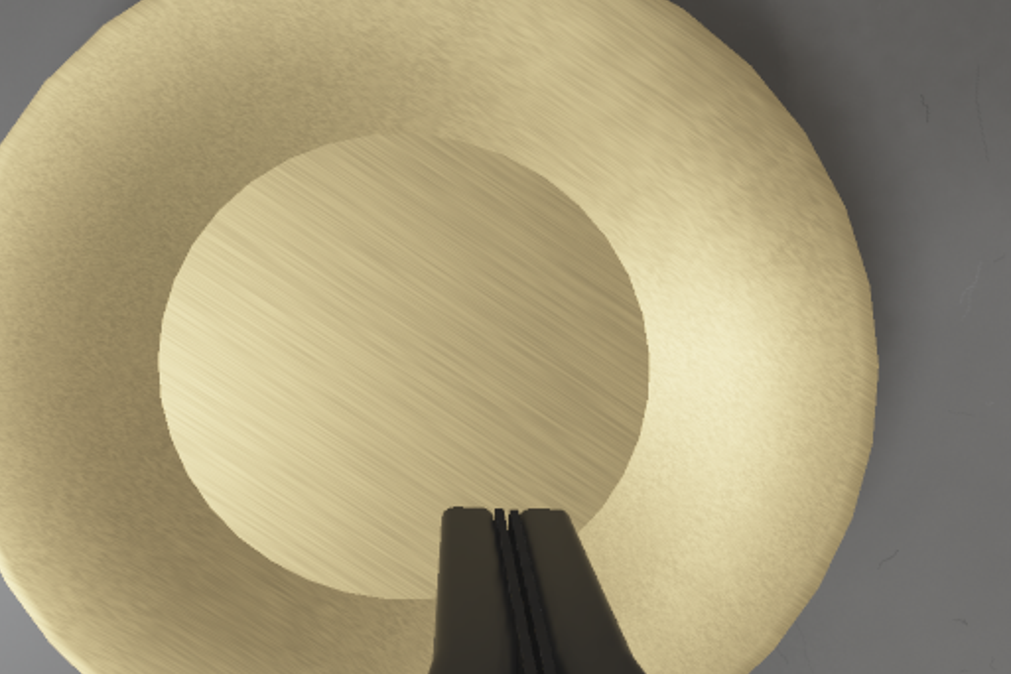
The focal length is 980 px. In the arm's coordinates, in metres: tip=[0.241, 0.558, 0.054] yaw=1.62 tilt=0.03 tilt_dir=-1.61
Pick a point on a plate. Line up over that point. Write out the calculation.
Plate: pixel (403, 318)
Spot straight below the gripper: (476, 356)
Error right in the image ≈ -0.017 m
Error up in the image ≈ 0.008 m
Image right, in the arm's axes = (cos(yaw), sin(yaw)) = (cos(1.62), sin(1.62)) = (-0.049, 0.999)
Image up, in the arm's axes = (-sin(yaw), cos(yaw)) = (-0.999, -0.049)
Move = error right × image right + error up × image up = -0.017 × (-0.049, 0.999) + 0.008 × (-0.999, -0.049) = (-0.007, -0.017) m
New position = tip + move = (0.241, 0.558) + (-0.007, -0.017) = (0.234, 0.541) m
Distance to move = √((-0.007)² + (-0.017)²) = 0.018 m
Lined up before moving (within 0.02 m)? 0.018 < 0.02, so yes
